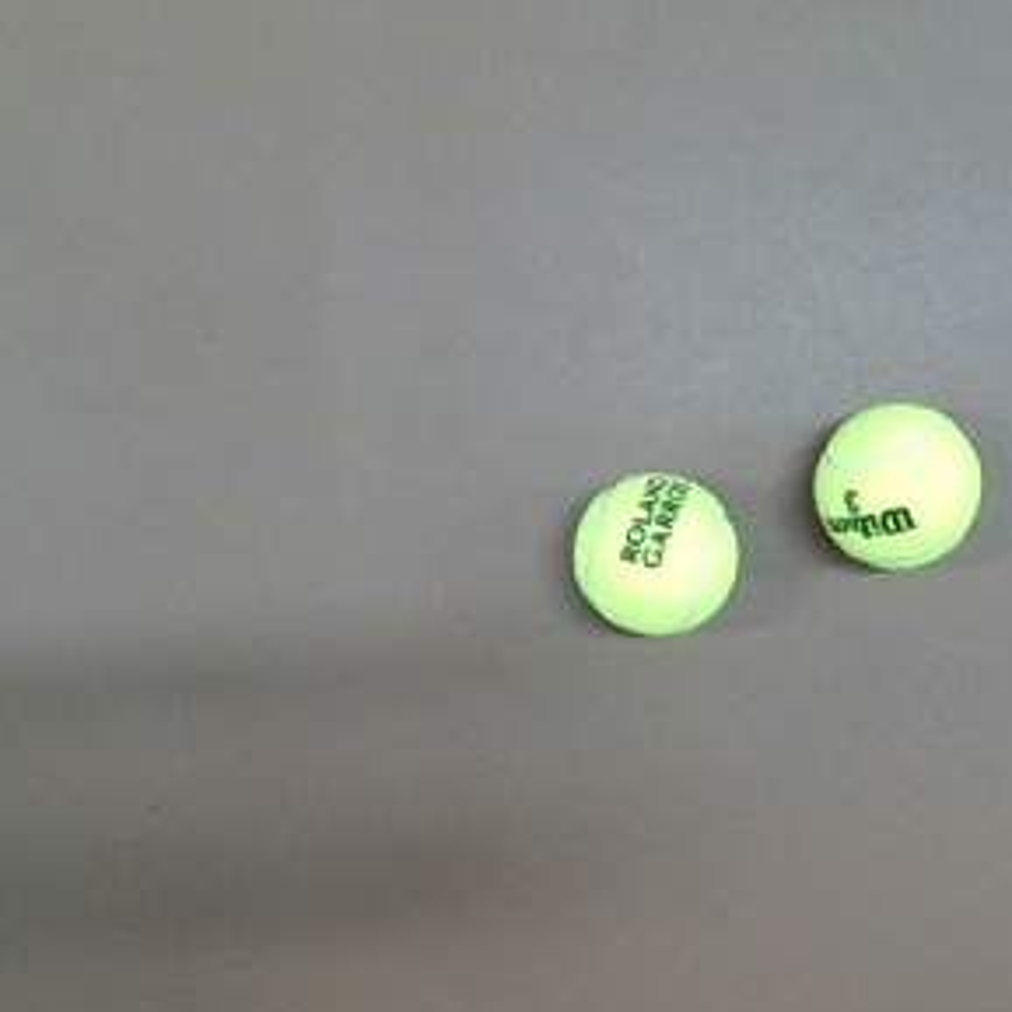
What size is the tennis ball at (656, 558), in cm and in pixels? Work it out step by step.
Actual size ≈ 6.6 cm
Opposite edges: (656, 474), (656, 635)
Size in the image = 635 - 474 = 161 px
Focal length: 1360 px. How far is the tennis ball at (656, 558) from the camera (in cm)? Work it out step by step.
Depth = focal length * actual size / size in the image = 1360 * 6.6 / 161 = 55.8 cm
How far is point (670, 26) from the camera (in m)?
0.565
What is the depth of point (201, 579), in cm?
61.0
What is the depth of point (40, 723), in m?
0.623
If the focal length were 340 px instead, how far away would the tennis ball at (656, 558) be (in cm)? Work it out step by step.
Depth = focal length * actual size / size in the image = 340 * 6.6 / 161 = 13.9 cm
